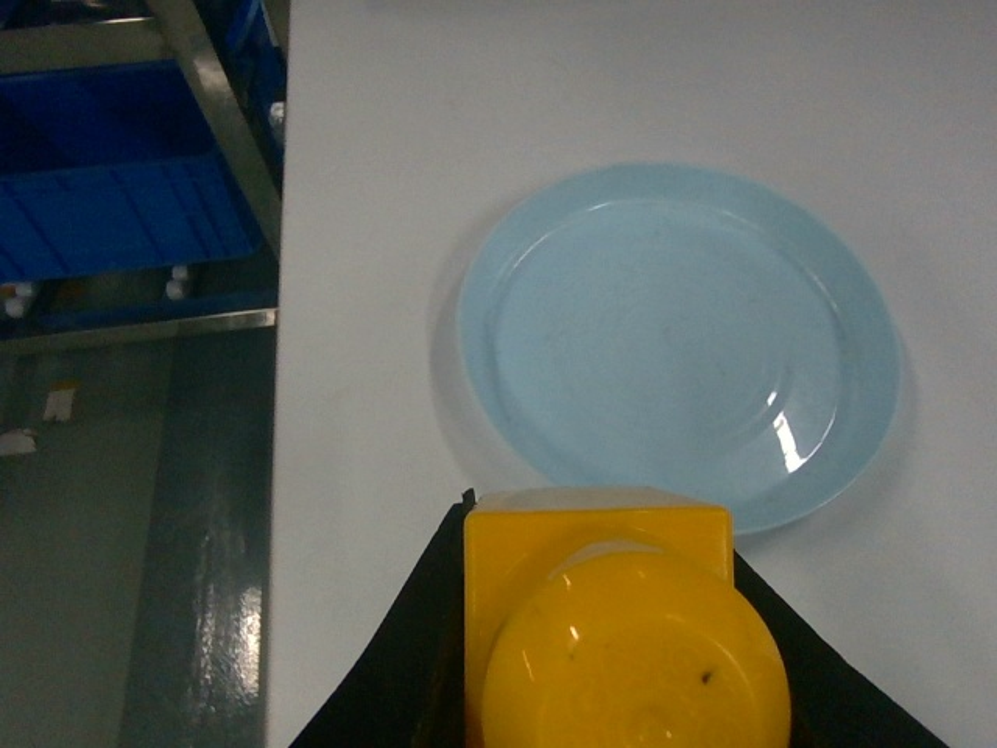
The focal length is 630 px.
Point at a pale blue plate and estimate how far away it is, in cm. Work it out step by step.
Position in the image: (686, 335)
Edges: (465, 281), (898, 397)
Apparent size = sqrt((898 - 465)**2 + (397 - 281)**2) = 448 px
Real size ~ 19.0 cm
Depth = focal length * real size / apparent size = 630 * 19.0 / 448 = 26.7 cm
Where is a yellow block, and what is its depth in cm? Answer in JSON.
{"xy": [617, 624], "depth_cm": 6.0}
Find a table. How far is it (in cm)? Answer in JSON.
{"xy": [373, 232], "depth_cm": 31.1}
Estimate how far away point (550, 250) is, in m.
0.300
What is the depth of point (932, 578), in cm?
23.0
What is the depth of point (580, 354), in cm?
27.3
